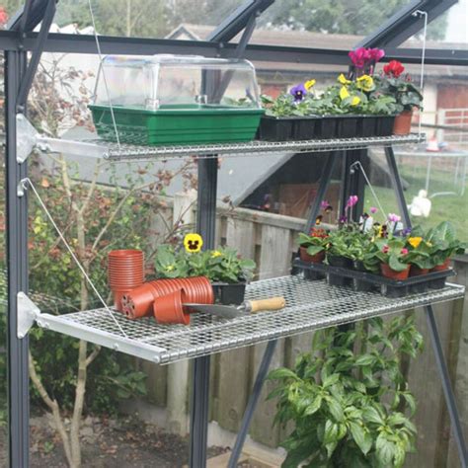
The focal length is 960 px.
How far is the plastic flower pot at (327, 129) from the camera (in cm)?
320.1
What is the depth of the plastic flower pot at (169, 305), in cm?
266.4
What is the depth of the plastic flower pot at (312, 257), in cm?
343.9
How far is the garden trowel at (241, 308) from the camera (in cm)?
287.5
